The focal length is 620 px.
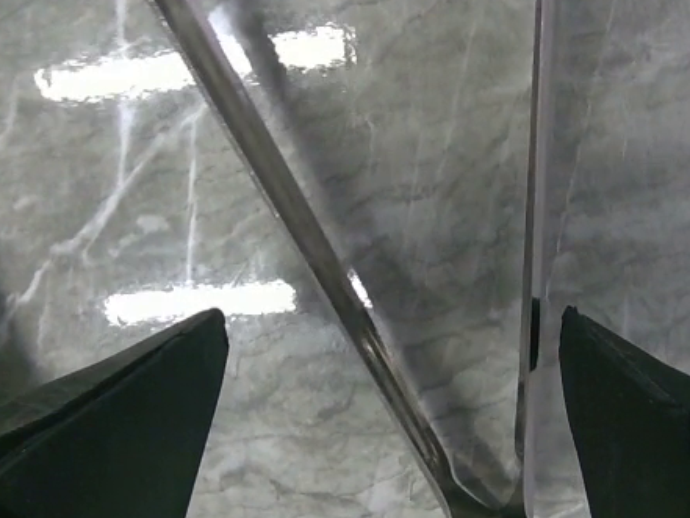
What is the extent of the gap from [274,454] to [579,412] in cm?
10.3

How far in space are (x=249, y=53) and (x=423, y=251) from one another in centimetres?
6.7

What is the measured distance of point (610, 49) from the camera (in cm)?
13.6

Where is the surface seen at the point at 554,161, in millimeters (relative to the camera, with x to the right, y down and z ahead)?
(52, -24, 147)

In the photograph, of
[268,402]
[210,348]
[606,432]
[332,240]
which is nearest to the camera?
[606,432]

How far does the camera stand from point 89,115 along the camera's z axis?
17.1 centimetres

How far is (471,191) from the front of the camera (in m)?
0.154

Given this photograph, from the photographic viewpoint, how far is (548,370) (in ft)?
0.541

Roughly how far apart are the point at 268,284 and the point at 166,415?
0.061 meters

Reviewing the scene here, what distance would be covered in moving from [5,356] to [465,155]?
157 millimetres

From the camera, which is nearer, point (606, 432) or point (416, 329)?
point (606, 432)

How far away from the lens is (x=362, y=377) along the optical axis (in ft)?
0.587

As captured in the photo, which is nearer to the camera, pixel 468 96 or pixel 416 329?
pixel 468 96

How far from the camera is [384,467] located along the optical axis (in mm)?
187

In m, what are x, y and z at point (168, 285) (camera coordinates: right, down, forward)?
(-0.050, 0.008, 0.183)

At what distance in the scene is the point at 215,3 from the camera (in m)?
0.154

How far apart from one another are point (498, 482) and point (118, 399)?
0.397ft

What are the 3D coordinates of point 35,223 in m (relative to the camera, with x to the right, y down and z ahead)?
(-0.089, -0.010, 0.186)

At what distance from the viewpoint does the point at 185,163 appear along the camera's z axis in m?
0.170

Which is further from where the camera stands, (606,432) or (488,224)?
(488,224)

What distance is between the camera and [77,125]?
0.173 metres

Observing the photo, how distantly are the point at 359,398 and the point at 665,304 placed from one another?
89 mm

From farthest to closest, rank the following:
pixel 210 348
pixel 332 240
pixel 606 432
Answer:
pixel 332 240 → pixel 210 348 → pixel 606 432
